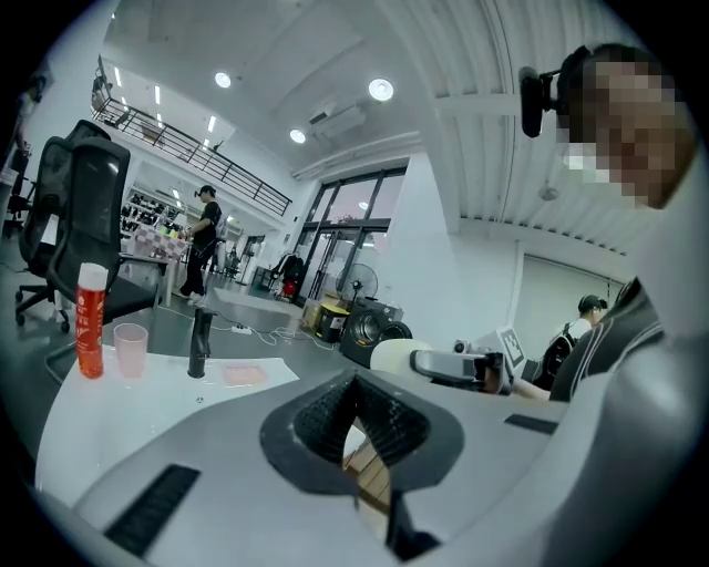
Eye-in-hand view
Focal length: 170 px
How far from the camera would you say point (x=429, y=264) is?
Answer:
2.61 metres
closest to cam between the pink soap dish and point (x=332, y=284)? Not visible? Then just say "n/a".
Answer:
the pink soap dish
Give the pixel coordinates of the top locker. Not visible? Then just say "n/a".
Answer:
n/a
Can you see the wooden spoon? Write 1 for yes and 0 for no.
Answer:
0
